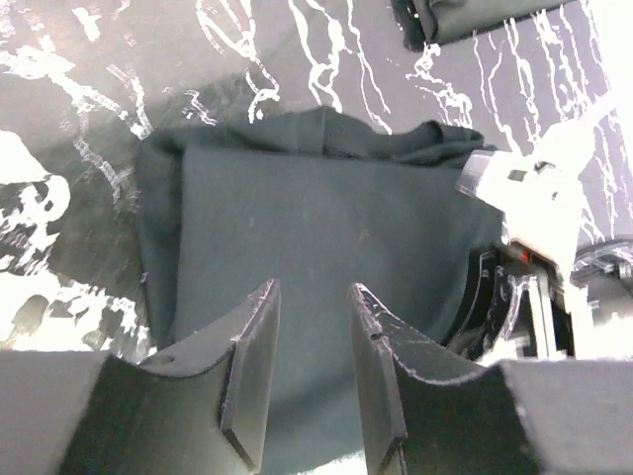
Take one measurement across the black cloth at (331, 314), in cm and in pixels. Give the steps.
Physical size ≈ 24.6 cm
Opposite edges: (303, 113), (351, 451)
Size in the image = √((351 - 303)² + (451 - 113)²) = 341 px
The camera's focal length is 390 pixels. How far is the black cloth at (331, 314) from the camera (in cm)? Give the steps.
Depth = focal length · physical size / size in the image = 390 · 24.6 / 341 = 28.1 cm
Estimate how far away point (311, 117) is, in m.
0.274
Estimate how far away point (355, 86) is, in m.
0.292
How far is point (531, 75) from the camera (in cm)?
39.2
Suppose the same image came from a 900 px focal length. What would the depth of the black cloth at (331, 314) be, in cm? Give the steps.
Depth = focal length · physical size / size in the image = 900 · 24.6 / 341 = 64.9 cm
